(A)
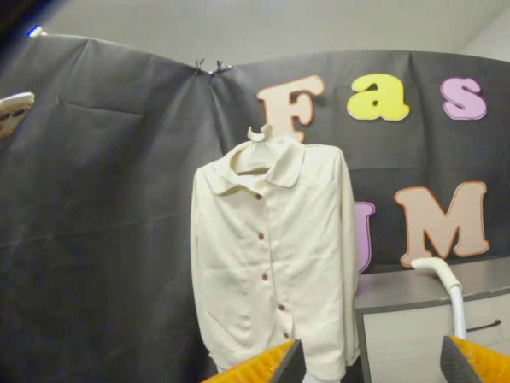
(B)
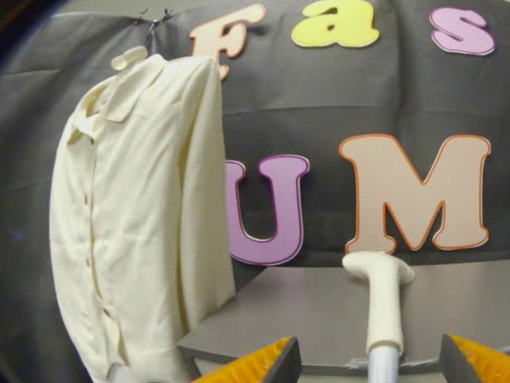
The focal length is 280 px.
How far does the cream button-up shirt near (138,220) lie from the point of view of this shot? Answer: 0.322 meters
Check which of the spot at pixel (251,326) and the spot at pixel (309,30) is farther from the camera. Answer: The spot at pixel (309,30)
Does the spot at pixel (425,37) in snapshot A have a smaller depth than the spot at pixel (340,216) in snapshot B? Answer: No
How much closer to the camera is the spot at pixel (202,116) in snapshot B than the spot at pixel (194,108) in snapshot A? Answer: 0.705 meters
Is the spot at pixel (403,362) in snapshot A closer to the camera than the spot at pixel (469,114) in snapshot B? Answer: Yes
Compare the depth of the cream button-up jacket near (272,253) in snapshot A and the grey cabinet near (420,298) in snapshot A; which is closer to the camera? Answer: The grey cabinet
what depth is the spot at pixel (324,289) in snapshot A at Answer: 0.534 meters
